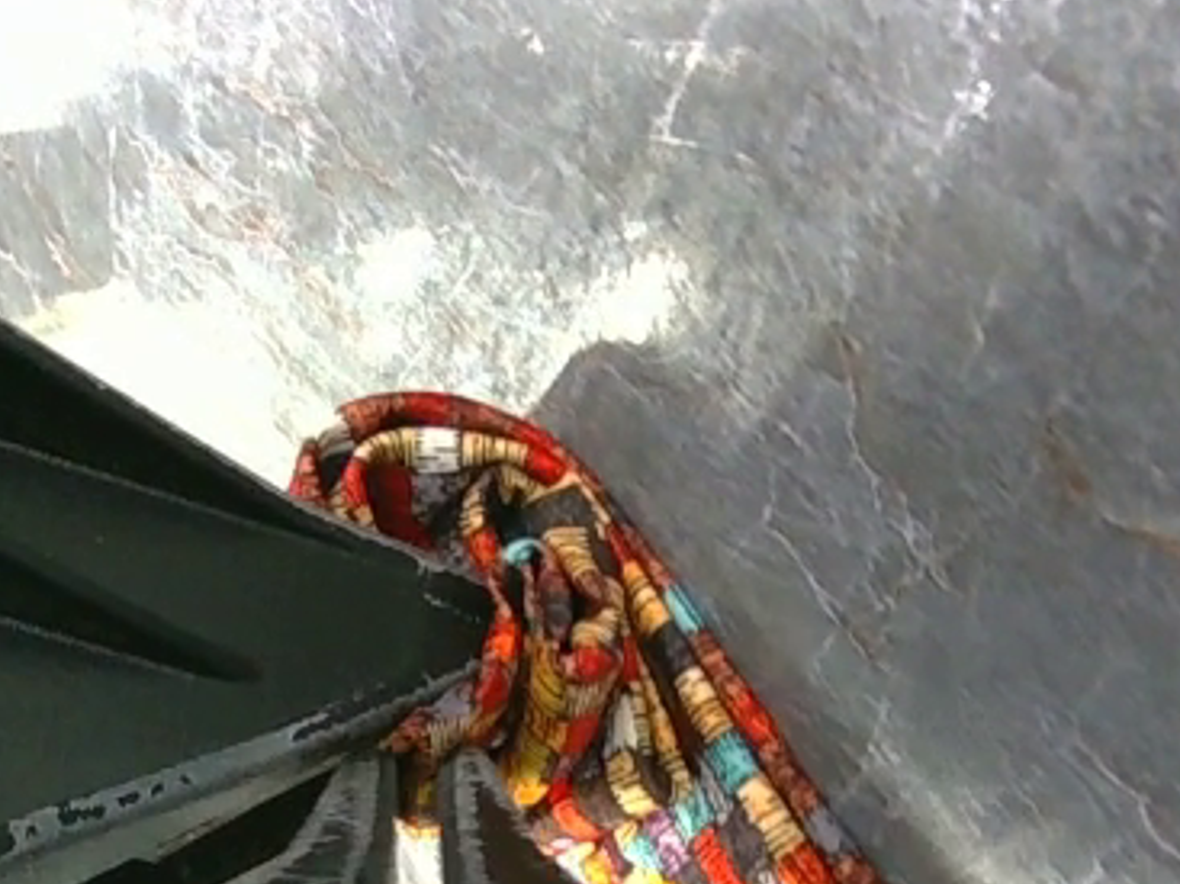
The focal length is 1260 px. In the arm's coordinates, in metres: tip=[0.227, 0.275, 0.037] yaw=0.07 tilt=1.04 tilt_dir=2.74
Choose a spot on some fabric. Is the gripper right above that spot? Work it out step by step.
Fabric: at (660, 789)
Spot straight below the gripper: (610, 704)
Gap right in the image ~ 0.018 m
Gap up in the image ~ 0.000 m
Image right, in the arm's axes = (cos(yaw), sin(yaw)) = (cos(0.07), sin(0.07)) = (0.998, 0.070)
Image up, in the arm's axes = (-sin(yaw), cos(yaw)) = (-0.070, 0.998)
Move = gap right * image right + gap up * image up = 0.018 * (0.998, 0.070) + 0.000 * (-0.070, 0.998) = (0.018, 0.001) m
Target = tip + move = (0.227, 0.275) + (0.018, 0.001) = (0.245, 0.276) m
Length of the move = sqrt(0.018**2 + 0.001**2) = 0.018 m
Lined up (within 0.02 m)? 0.018 < 0.02, so yes
